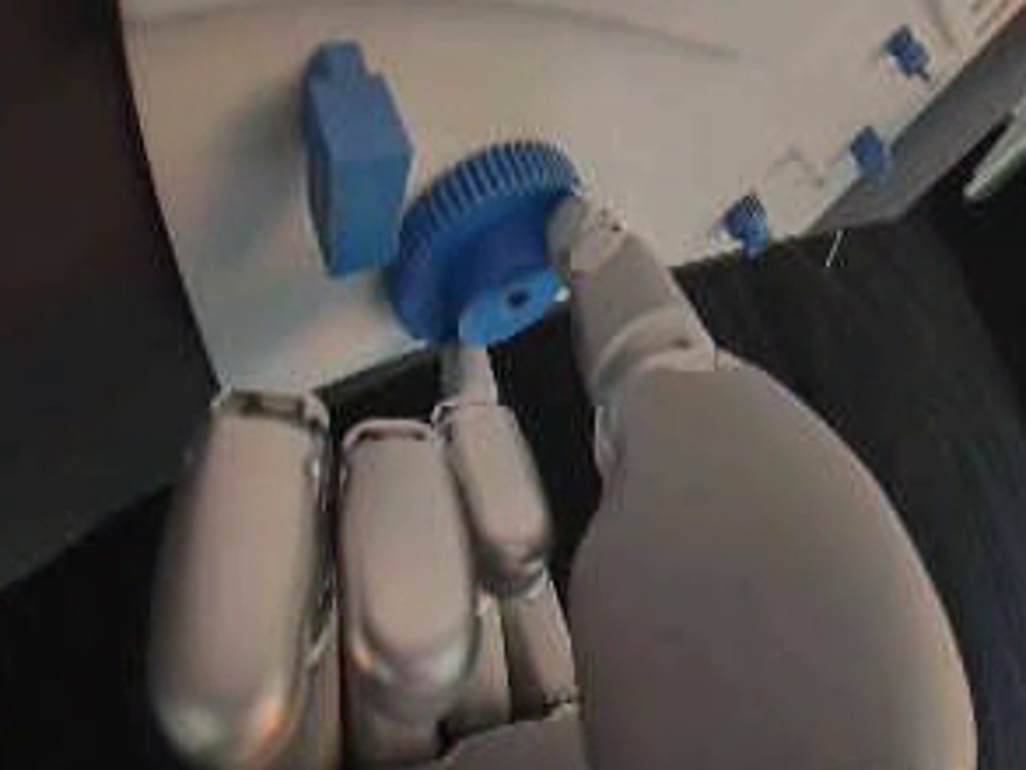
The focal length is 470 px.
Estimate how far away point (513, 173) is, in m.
0.108
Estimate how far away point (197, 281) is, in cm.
7.8
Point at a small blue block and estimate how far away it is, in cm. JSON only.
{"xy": [351, 152], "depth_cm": 6.0}
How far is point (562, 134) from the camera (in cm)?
11.6
